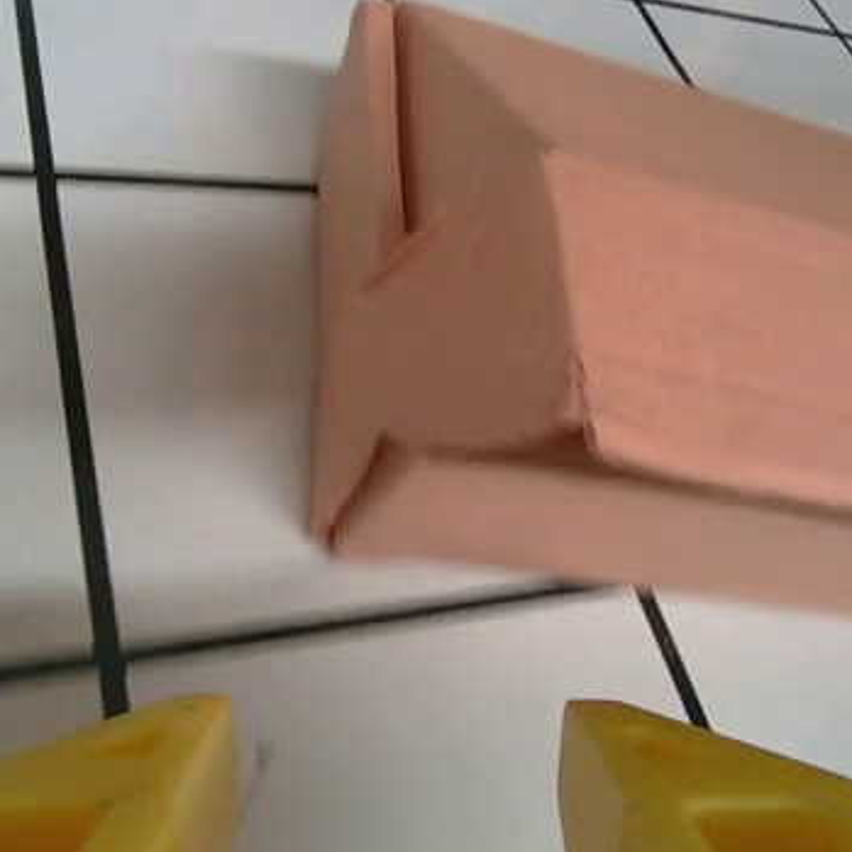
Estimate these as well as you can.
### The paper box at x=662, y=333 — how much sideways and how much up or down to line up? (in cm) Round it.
right by 3 cm, up by 3 cm

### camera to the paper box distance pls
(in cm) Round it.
approx. 10 cm

